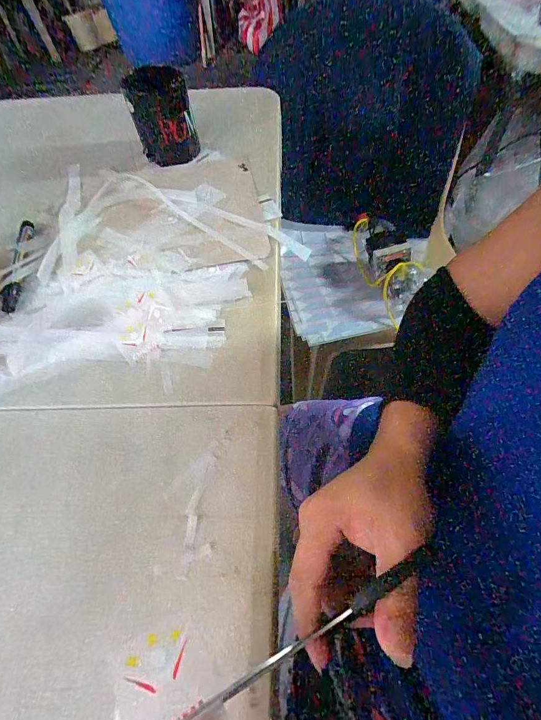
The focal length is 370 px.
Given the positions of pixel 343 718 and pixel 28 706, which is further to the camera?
pixel 28 706

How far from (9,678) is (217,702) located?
0.165m

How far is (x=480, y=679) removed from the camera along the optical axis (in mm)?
197

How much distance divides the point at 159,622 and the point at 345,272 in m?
0.778

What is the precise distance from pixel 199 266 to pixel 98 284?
0.368 feet

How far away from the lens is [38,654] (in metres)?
0.251

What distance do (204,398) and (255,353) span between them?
2.59 inches

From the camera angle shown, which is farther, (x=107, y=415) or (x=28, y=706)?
(x=107, y=415)

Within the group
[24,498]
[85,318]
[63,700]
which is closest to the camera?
[63,700]

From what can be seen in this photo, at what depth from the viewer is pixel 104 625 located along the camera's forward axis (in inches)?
9.99

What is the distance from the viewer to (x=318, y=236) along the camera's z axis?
924 mm

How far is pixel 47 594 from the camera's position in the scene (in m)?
0.268

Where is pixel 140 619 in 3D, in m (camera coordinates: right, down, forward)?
(-0.086, 0.172, 0.252)

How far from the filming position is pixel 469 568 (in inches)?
9.01

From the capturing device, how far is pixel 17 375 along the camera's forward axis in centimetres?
37.6

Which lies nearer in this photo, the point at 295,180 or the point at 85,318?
the point at 85,318

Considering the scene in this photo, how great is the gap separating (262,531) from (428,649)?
0.124 m

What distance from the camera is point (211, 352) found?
0.366m

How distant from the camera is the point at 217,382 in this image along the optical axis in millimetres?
350

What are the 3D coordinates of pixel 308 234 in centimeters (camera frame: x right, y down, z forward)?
(9.5, -31.4, 92.1)

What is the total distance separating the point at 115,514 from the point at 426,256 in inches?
34.83

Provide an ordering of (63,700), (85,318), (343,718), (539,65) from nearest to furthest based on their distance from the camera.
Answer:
(343,718)
(63,700)
(85,318)
(539,65)

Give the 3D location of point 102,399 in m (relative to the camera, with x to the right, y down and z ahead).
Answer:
(-0.156, 0.036, 0.353)
